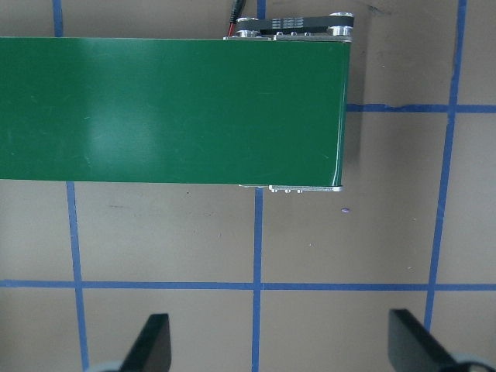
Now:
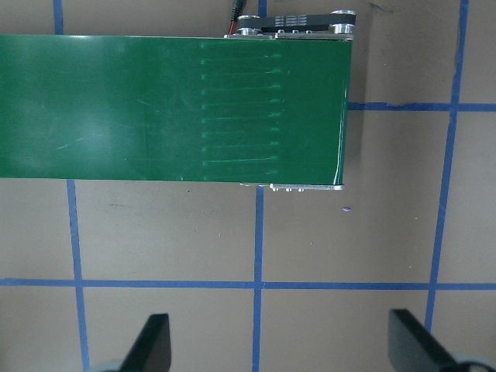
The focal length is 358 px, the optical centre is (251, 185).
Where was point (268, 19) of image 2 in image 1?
[266, 21]
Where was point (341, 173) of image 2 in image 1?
[340, 175]
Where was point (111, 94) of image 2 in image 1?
[110, 96]
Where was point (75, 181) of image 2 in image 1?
[75, 183]
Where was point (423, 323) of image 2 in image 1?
[423, 323]
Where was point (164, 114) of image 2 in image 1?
[163, 116]
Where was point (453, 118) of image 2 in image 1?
[451, 119]
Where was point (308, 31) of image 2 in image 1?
[306, 33]
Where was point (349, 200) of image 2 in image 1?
[348, 201]
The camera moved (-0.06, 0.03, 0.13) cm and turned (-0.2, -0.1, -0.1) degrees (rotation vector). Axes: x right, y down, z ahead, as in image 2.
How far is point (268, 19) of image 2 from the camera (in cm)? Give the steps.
Same point in image 1: (266, 21)
Lens distortion: small
Corrected for the turn = (266, 21) rotated by (0.2, 0.1, 0.1) degrees = (267, 20)
Parallax in x = 267 − 268 = -1 px, too small to triangulate
Estimated depth ≈ 37.4 cm
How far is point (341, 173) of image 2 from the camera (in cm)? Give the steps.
Same point in image 1: (340, 175)
Lens distortion: small
Corrected for the turn = (340, 175) rotated by (0.2, 0.1, 0.1) degrees = (341, 174)
Parallax in y = 174 − 173 = 1 px, too small to triangulate
Estimated depth ≈ 38.5 cm
